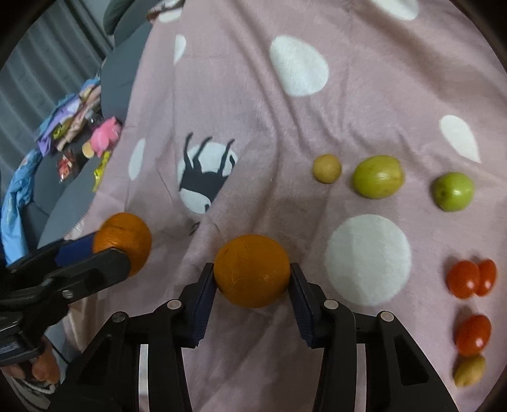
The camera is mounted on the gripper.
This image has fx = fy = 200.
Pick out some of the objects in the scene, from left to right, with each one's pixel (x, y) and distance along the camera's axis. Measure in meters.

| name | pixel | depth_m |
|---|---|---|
| pink plush toy | [104, 138] | 0.429 |
| yellow-green fruit | [326, 168] | 0.155 |
| green fruit | [379, 177] | 0.123 |

